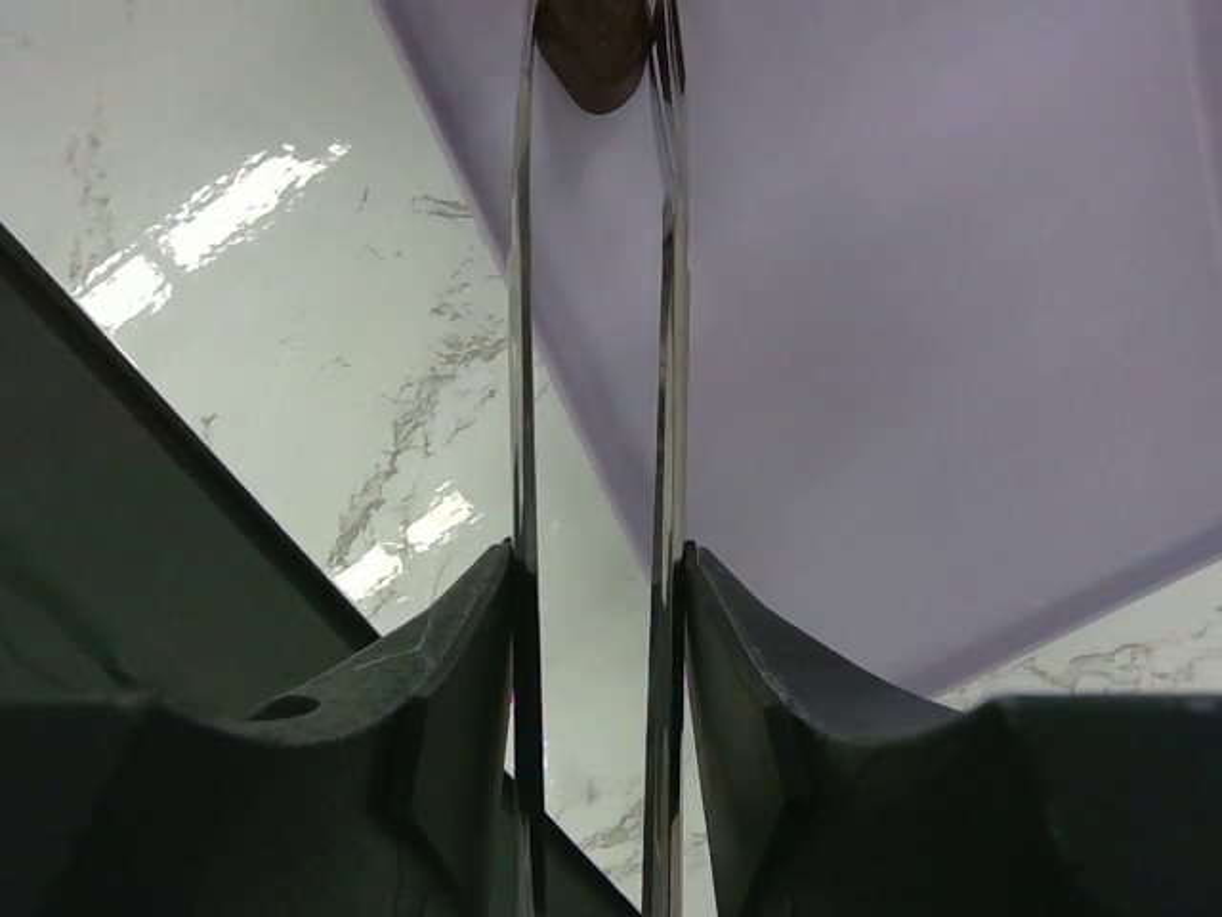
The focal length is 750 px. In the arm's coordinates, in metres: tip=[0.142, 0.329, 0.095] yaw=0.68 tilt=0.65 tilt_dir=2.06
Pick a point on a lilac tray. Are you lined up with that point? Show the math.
Lilac tray: at (957, 297)
Going straight down, the gripper lands at: (561, 465)
Gap right in the image ~ 0.123 m
Gap up in the image ~ 0.051 m
Image right, in the arm's axes = (cos(yaw), sin(yaw)) = (cos(0.68), sin(0.68)) = (0.778, 0.629)
Image up, in the arm's axes = (-sin(yaw), cos(yaw)) = (-0.629, 0.778)
Move = gap right * image right + gap up * image up = 0.123 * (0.778, 0.629) + 0.051 * (-0.629, 0.778) = (0.064, 0.117) m
Goal = tip + move = (0.142, 0.329) + (0.064, 0.117) = (0.206, 0.446) m
Length of the move = sqrt(0.064**2 + 0.117**2) = 0.133 m
Lined up (within 0.02 m)? 0.133 >= 0.02, so no
